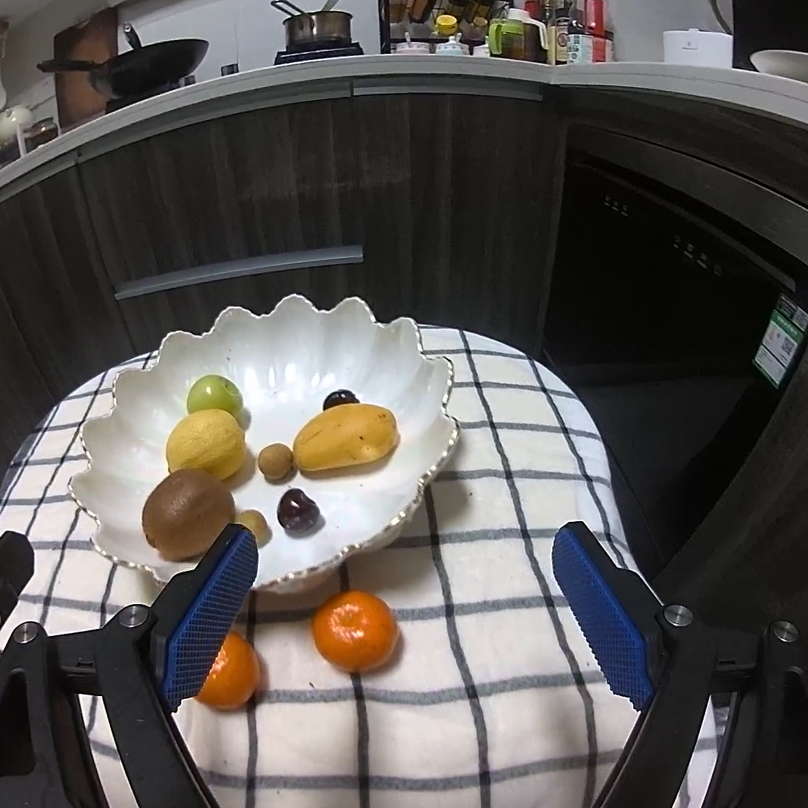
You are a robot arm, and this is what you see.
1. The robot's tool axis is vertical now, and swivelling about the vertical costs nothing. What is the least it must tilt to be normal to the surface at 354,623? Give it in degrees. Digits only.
3
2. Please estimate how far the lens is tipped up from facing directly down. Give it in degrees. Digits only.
49
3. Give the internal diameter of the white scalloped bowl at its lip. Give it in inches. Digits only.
10.5
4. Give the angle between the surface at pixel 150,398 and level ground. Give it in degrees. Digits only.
56
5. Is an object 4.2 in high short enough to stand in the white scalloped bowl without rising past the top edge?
nope
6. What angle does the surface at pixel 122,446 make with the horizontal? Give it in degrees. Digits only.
56
